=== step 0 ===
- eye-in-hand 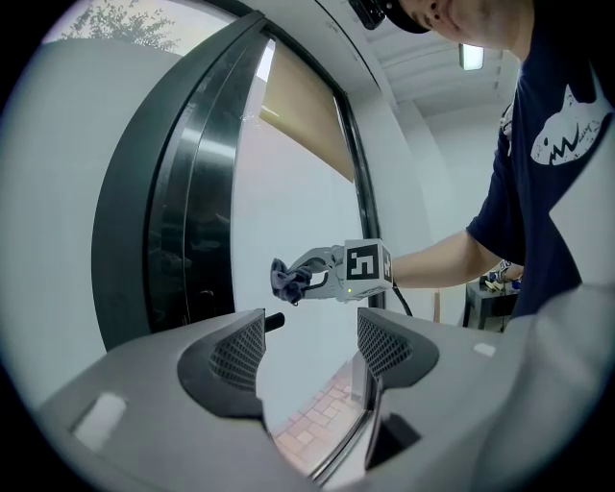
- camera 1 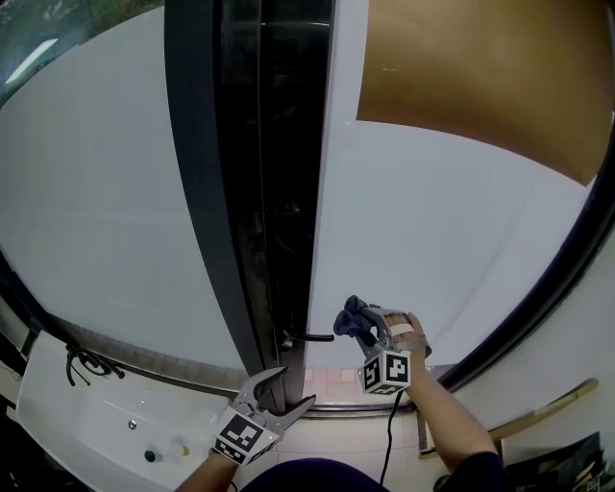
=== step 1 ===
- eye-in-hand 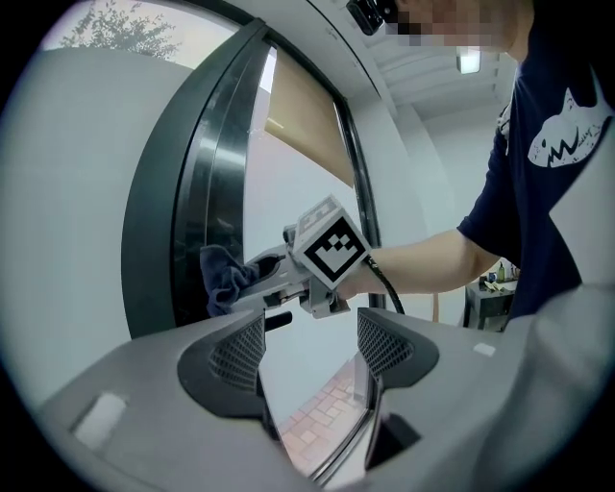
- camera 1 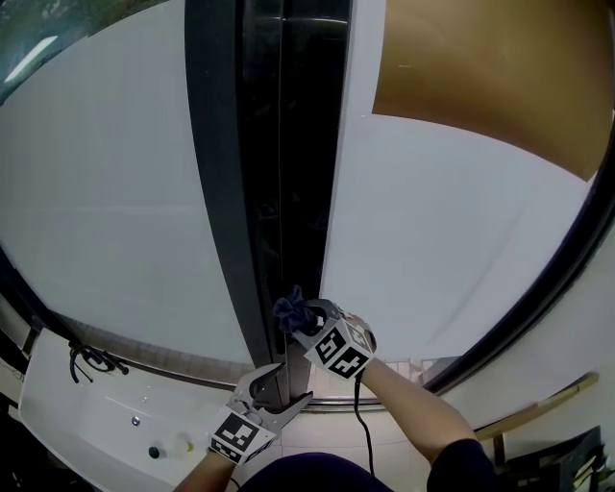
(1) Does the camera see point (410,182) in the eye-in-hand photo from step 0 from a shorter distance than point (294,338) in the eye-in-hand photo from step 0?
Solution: Nope.
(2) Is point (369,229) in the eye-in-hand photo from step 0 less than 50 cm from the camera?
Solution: Nope.
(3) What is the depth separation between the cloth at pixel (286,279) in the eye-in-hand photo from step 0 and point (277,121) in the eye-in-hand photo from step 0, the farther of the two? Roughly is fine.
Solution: 9 cm farther.
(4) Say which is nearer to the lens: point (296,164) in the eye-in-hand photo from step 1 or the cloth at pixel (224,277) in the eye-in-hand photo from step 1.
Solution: The cloth at pixel (224,277) in the eye-in-hand photo from step 1 is the nearer one.
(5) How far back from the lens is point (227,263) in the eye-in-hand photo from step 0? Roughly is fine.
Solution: Estimated at 23 cm.
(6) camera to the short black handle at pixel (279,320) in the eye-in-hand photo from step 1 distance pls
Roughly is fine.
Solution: Approximately 24 cm.
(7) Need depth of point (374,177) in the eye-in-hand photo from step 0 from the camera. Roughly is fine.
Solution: Roughly 83 cm.
